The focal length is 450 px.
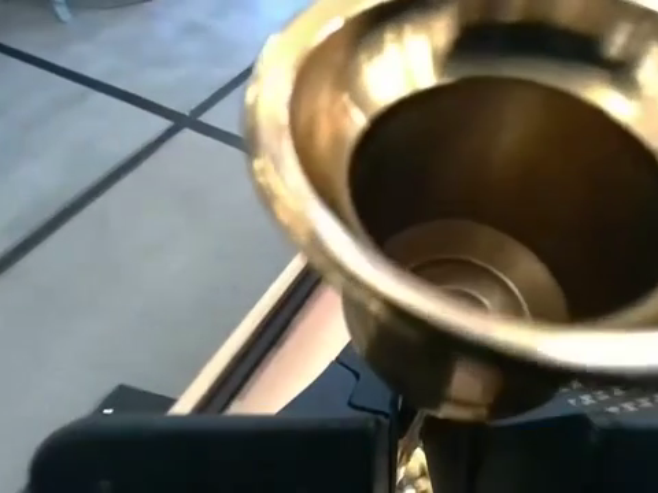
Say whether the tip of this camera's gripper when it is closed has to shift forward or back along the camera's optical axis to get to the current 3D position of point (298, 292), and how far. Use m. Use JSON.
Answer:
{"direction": "forward", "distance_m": 0.376}

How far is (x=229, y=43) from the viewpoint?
2.63 m

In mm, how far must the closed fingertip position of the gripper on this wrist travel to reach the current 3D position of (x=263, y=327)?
359

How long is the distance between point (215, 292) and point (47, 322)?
0.53m

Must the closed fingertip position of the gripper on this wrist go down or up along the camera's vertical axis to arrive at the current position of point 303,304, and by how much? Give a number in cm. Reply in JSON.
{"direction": "down", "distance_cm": 4.2}

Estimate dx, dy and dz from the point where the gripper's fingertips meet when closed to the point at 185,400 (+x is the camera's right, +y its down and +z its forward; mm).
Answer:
(-150, 121, 308)

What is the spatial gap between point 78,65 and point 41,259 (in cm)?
141.7

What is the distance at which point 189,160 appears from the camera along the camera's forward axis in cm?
195.9

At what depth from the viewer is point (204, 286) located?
5.012 feet

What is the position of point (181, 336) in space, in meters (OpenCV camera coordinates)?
(-0.454, 0.279, 1.412)

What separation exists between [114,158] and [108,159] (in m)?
0.03

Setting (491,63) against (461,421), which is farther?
(491,63)

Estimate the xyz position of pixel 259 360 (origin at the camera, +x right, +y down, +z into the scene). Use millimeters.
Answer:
(-66, 111, 434)

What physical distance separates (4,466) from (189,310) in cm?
59.8

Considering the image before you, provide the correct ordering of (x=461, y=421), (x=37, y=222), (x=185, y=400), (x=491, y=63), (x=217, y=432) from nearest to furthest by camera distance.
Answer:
(x=217, y=432)
(x=461, y=421)
(x=491, y=63)
(x=185, y=400)
(x=37, y=222)

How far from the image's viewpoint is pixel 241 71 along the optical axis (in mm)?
2420

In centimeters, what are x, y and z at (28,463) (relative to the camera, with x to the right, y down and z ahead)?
(-78.4, 56.9, 121.1)

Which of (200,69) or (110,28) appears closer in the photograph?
(200,69)

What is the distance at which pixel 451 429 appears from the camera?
0.221ft

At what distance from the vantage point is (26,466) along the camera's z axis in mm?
1206

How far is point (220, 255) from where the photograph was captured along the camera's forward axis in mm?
1612

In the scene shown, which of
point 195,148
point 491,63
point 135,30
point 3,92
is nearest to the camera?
point 491,63

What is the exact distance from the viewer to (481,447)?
0.179ft

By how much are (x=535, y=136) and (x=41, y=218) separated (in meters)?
2.05

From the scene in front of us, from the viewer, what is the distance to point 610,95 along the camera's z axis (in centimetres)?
7.7

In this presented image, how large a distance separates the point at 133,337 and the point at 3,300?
50.5 centimetres

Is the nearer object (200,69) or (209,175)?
(209,175)
